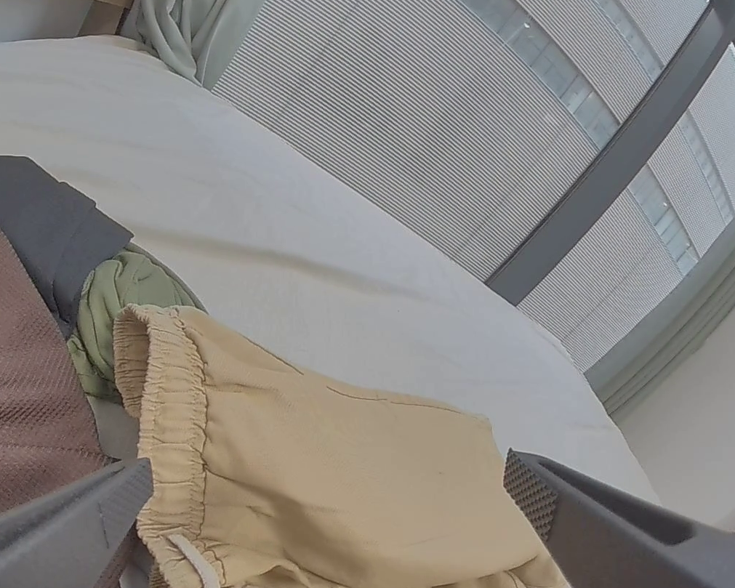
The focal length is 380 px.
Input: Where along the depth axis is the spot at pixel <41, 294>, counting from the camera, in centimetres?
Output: Around 16.4 centimetres
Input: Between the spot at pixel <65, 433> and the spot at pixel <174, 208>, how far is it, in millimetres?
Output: Around 302 millimetres
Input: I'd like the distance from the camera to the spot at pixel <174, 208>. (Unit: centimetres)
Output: Around 38.0 centimetres
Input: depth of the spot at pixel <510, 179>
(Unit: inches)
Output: Around 52.4 inches
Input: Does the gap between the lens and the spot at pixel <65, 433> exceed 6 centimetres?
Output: Yes
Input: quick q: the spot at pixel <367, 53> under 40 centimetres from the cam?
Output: No
